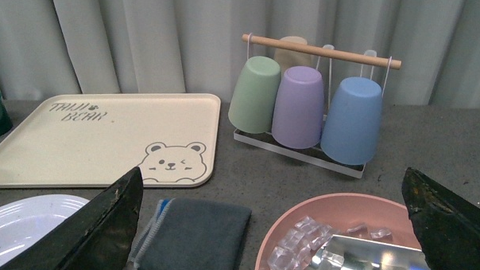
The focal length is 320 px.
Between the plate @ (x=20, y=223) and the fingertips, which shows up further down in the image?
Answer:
The plate @ (x=20, y=223) is further down in the image.
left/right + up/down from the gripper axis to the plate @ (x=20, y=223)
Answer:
To line the gripper up with the plate @ (x=20, y=223) in its own frame, it should move 288 millimeters to the left and 260 millimeters down.
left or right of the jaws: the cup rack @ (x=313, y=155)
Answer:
Aligning the TCP with the cup rack @ (x=313, y=155) requires a shift to the right.
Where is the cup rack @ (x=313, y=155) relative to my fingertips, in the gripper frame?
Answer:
In the end effector's own frame, reaching the cup rack @ (x=313, y=155) takes a move of 108 millimeters to the right, 256 millimeters down and 323 millimeters forward.
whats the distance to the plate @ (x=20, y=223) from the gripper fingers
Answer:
From the end effector fingertips to the plate @ (x=20, y=223) it is 433 millimeters.
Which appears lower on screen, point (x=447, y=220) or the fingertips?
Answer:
In the image, point (x=447, y=220) appears lower than the fingertips.
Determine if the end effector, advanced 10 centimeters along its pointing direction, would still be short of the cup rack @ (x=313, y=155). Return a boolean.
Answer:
True
